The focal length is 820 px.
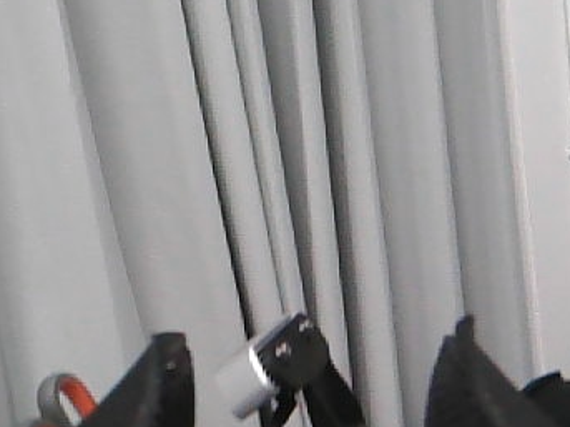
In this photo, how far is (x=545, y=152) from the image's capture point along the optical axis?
110.5 cm

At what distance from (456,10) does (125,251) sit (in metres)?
0.52

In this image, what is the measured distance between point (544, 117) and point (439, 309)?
31.9cm

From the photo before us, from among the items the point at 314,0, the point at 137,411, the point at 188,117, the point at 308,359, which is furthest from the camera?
the point at 314,0

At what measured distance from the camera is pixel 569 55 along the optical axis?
1.13 metres

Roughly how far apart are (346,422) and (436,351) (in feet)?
2.13

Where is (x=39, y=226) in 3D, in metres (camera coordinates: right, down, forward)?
(-0.203, 0.010, 0.688)

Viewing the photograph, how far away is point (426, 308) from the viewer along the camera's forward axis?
983mm

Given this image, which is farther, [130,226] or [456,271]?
[456,271]

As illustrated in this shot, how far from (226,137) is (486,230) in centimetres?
41.0

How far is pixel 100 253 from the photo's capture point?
705mm

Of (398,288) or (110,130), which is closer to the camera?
(110,130)

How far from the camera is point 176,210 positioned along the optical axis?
31.19 inches

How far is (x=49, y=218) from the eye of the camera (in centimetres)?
69.0

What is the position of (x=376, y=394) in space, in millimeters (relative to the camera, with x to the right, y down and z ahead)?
(103, 202, 933)

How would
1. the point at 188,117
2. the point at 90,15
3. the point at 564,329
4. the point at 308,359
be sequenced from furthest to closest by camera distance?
the point at 564,329 → the point at 188,117 → the point at 90,15 → the point at 308,359

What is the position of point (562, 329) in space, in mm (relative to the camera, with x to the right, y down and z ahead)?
(377, 157, 1118)

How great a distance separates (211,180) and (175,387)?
716mm

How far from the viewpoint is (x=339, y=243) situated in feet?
3.03

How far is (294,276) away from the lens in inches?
34.03

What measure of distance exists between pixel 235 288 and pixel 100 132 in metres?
0.21

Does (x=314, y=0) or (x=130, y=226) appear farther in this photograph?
(x=314, y=0)

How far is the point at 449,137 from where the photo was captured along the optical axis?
3.324ft
